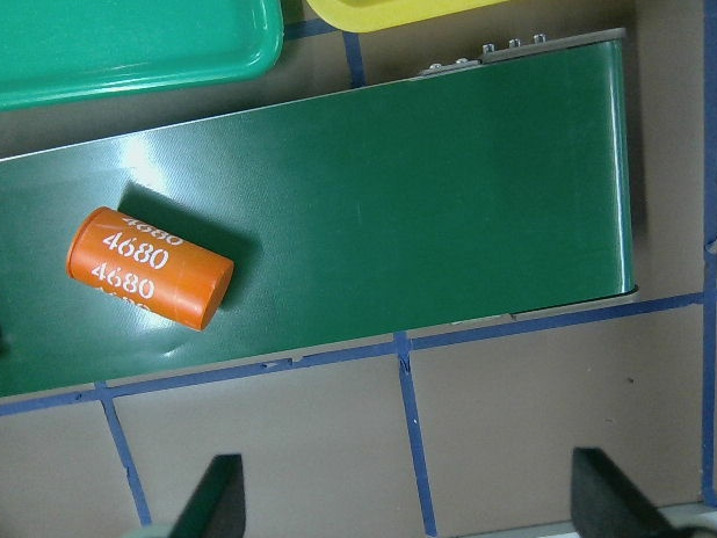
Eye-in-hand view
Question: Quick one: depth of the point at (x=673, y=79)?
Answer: roughly 0.360 metres

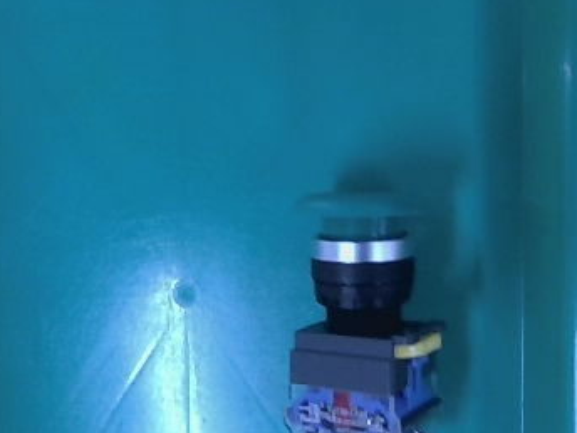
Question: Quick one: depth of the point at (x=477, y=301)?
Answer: roughly 0.232 metres

